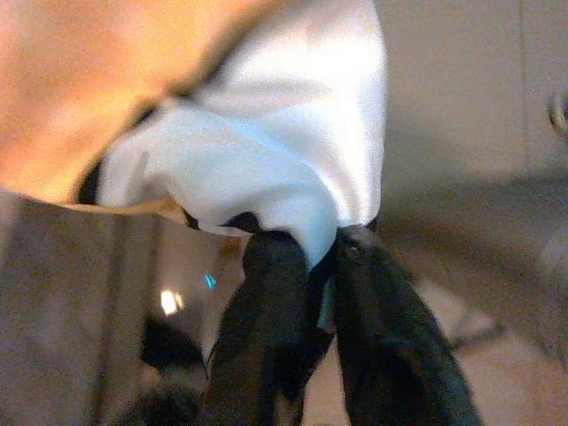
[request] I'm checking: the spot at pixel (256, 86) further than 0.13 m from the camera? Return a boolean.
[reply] False
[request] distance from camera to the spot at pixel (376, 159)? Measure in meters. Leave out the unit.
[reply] 0.098
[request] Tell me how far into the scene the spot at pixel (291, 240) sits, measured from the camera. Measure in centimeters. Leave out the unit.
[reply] 7.8
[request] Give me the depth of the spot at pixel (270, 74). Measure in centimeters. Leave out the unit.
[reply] 9.5
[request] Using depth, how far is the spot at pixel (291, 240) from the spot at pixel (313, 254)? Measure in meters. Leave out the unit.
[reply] 0.007
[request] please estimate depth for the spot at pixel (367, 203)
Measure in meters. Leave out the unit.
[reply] 0.094
